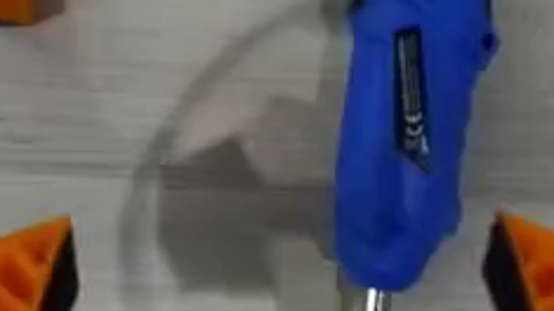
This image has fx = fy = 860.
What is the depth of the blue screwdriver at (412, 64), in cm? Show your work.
Physical span ≈ 4.7 cm
Endpoints: (352, 60), (481, 70)
Span in pixels = sqrt((481 - 352)^2 + (70 - 60)^2) = 129 px
Depth = focal length * physical span / span in pixels = 860 * 4.7 / 129 = 31.3 cm
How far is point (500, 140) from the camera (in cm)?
34.5
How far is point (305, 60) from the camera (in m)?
0.343
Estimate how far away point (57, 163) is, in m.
0.352
